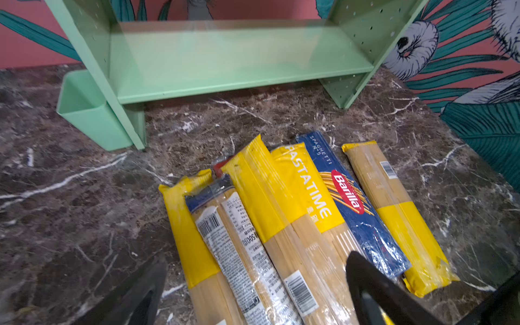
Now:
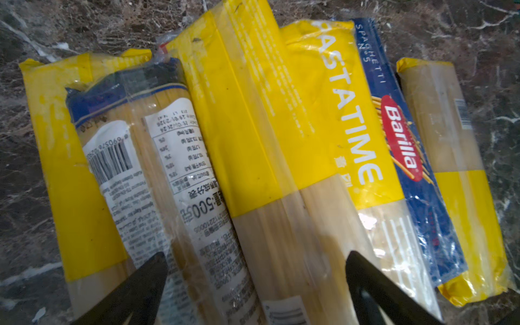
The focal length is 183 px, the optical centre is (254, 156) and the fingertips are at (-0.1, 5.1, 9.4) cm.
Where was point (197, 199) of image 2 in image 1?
[248, 235]
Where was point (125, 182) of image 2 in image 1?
[217, 232]
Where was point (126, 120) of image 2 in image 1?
[214, 205]
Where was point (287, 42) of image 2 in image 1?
[275, 157]
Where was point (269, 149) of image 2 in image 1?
[275, 207]
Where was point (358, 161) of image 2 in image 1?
[318, 207]
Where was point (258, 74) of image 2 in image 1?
[265, 176]
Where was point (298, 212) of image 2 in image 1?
[292, 234]
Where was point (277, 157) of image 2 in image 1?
[279, 210]
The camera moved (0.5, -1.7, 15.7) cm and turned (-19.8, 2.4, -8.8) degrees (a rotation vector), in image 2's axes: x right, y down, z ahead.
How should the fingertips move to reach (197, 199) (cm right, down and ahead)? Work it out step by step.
Match in image 1: (248, 235)
Lens distortion: small
Without the rotation = (248, 235) rotated by (19.8, -2.4, 8.8) degrees = (235, 165)
Shift in x = 235 - 197 = 38 px
Pixels from centre = 235 - 254 = -19 px
Depth = (focal length * move right - pixels from centre * move ahead) / shift = (183 * 0.5 - (-19) * 15.7) / 38 = (91.5 - (-298.3)) / 38 = 389.8 / 38 = 10.3 cm
Right of the camera: about -3.2 cm
Down from the camera: about 2.2 cm
From the fingertips = (right, down, depth) - fingertips = (-3.2, 2.2, 10.3) - (-0.1, 5.1, 9.4) = (-3.1, -2.9, 0.9) cm
Between the fingers? no
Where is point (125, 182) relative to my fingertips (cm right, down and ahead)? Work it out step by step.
Match in image 1: (217, 232)
Lens distortion: small
Without the rotation = (217, 232) rotated by (19.8, -2.4, 8.8) degrees = (206, 159)
Shift in x = 206 - 125 = 81 px
Pixels from centre = 206 - 254 = -48 px
Depth = (focal length * move right - pixels from centre * move ahead) / shift = (183 * 0.5 - (-48) * 15.7) / 81 = (91.5 - (-753.6)) / 81 = 845.1 / 81 = 10.4 cm
Right of the camera = (x - centre x) * depth / focal length = (125 - 254) * 10.4 / 183 = -7.3 cm
Down from the camera = (y - centre y) * depth / focal length = (182 - 156) * 10.4 / 183 = 1.5 cm
From the fingertips = (right, down, depth) - fingertips = (-7.3, 1.5, 10.4) - (-0.1, 5.1, 9.4) = (-7.2, -3.6, 1.0) cm
Between the fingers? no
